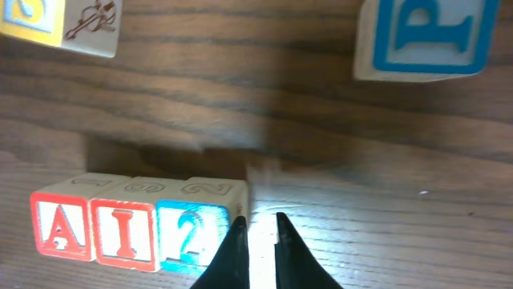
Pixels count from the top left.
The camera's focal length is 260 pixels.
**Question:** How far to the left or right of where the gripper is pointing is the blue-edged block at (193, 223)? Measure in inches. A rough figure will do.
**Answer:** 1 in to the left.

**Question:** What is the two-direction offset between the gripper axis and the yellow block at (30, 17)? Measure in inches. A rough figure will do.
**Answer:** 3 in to the left, 3 in up.

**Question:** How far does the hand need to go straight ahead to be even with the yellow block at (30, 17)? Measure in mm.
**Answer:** 33 mm.

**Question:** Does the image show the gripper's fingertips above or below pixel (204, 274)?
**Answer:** Above.

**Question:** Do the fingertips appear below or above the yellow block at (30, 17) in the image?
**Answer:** Below.

